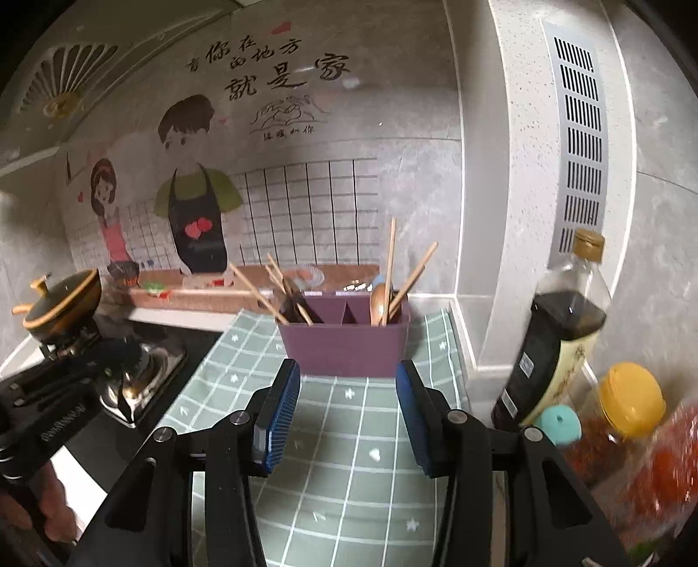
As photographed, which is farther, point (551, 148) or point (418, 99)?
point (418, 99)

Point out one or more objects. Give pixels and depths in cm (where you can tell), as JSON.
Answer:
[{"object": "yellow-lidded jar", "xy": [628, 401]}, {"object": "dark sauce bottle", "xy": [554, 336], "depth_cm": 18.9}]

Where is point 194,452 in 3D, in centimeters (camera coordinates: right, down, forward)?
(-4.8, 4.8, 6.4)

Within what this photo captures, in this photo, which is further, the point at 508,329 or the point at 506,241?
the point at 508,329

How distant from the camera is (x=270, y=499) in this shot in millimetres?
236

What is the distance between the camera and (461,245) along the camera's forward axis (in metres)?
0.443

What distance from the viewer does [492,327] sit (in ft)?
0.964

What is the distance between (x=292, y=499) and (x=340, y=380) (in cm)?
20.0

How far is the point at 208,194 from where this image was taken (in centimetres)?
47.0

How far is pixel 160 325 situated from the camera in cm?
56.3

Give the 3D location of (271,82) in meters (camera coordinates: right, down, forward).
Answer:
(-0.134, -0.375, 0.344)

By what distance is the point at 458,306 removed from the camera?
461 millimetres

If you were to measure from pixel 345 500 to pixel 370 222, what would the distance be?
42.0 cm

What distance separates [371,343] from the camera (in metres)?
0.368

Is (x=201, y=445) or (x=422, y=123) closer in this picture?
(x=201, y=445)

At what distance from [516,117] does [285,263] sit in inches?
18.17

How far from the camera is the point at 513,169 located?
8.01 inches

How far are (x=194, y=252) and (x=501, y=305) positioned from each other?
0.610 m
